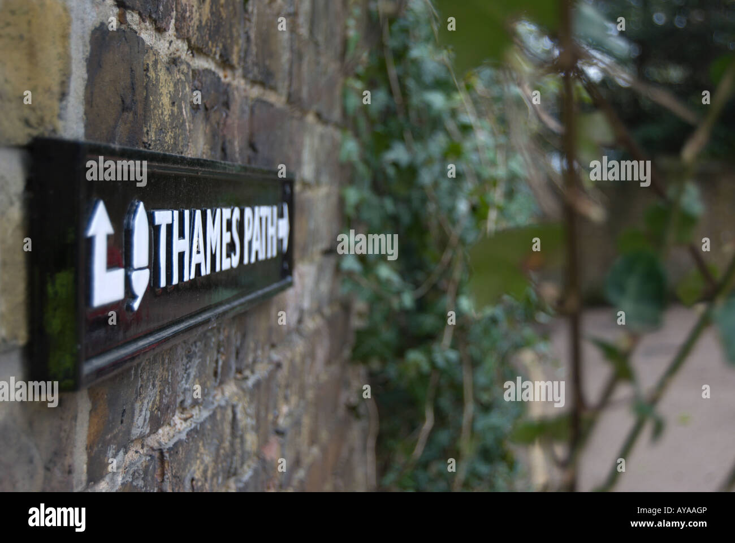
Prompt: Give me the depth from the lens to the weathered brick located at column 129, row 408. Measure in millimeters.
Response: 811 mm

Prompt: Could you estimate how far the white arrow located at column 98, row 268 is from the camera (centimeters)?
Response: 67.6 cm

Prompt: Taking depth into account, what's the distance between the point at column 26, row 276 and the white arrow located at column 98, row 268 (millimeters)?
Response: 49 mm

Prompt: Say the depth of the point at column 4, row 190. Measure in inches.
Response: 25.4 in

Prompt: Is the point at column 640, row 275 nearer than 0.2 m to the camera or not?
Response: no

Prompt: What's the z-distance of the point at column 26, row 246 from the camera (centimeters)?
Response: 65.9 cm

